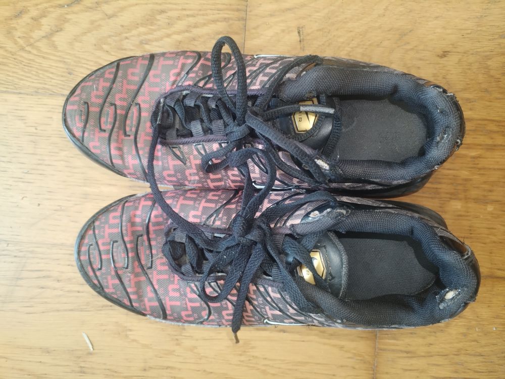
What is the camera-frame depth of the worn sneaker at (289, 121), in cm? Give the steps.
Opposite edges: (63, 105), (465, 123)
True size parallel to the image plane ≈ 28.1 cm
Size in pixels = sqrt((465 - 63)^2 + (123 - 105)^2) = 402 px
Focal length ≈ 380 px
Distance = focal length * true size / size in pixels = 380 * 28.1 / 402 = 26.6 cm
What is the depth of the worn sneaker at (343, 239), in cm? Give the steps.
Opposite edges: (74, 254), (478, 262)
True size parallel to the image plane ≈ 28.2 cm
Size in pixels = sqrt((478 - 74)^2 + (262 - 254)^2) = 404 px
Distance = focal length * true size / size in pixels = 380 * 28.2 / 404 = 26.5 cm
